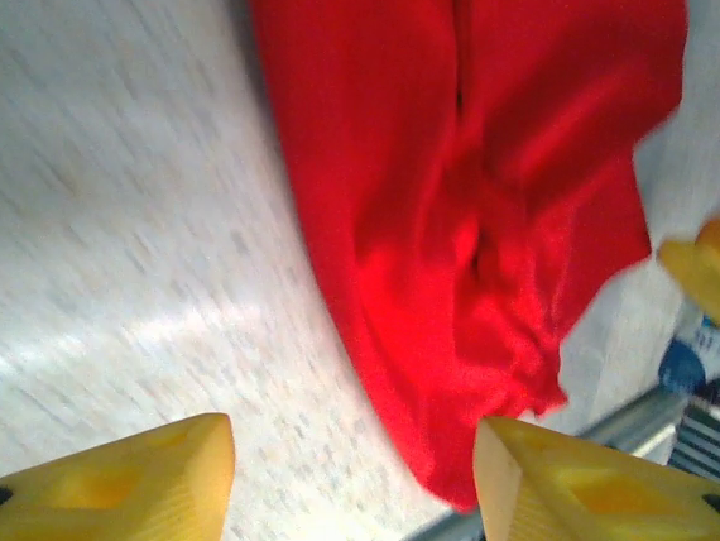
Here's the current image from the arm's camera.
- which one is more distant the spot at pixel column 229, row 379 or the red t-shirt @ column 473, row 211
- the red t-shirt @ column 473, row 211
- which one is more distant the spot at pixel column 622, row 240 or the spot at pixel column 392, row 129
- the spot at pixel column 622, row 240
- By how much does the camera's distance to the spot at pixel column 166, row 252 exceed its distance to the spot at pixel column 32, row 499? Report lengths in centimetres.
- 7.6 cm
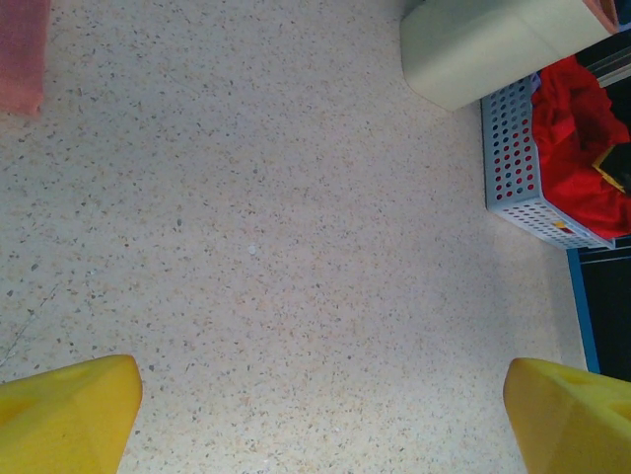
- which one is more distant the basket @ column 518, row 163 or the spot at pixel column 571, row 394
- the basket @ column 518, row 163
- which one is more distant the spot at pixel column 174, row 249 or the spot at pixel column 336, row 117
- the spot at pixel column 336, row 117
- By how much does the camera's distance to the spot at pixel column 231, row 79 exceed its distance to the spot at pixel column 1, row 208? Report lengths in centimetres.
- 11.7 cm
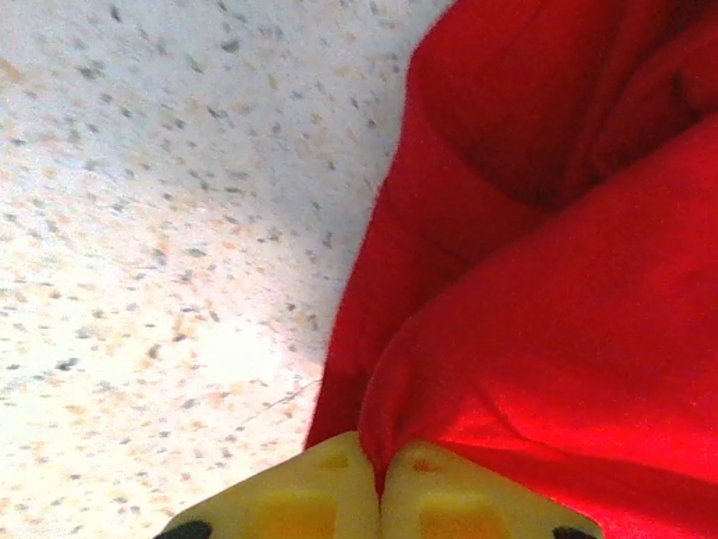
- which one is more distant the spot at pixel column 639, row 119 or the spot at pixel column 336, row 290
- the spot at pixel column 336, row 290
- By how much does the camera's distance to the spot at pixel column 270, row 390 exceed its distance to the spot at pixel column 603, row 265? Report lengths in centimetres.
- 2.9 cm
